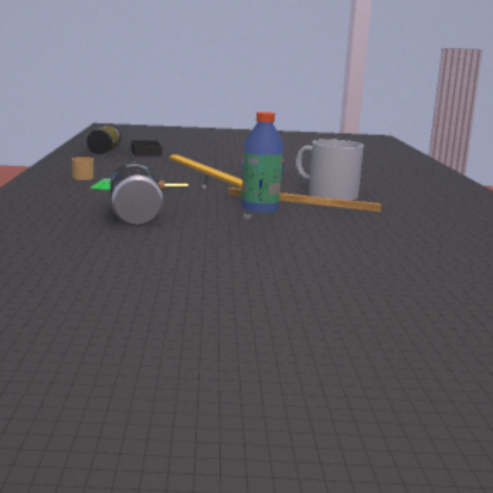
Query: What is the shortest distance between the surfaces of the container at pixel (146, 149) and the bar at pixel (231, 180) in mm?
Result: 26
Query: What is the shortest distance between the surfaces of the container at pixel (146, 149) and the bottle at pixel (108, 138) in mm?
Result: 27
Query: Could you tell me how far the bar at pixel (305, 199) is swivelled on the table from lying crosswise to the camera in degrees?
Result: 13
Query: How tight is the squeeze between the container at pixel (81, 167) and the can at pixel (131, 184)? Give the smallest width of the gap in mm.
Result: 204
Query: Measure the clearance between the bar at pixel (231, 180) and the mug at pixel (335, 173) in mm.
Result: 94
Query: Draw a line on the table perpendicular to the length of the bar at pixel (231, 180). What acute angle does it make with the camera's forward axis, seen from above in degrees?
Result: 57
